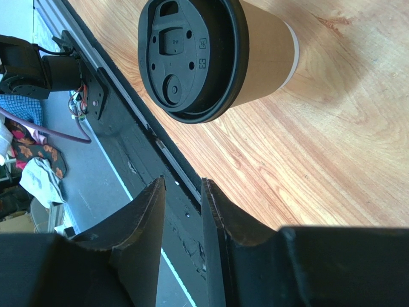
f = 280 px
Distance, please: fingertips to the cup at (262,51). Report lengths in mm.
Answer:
Roughly 94mm.
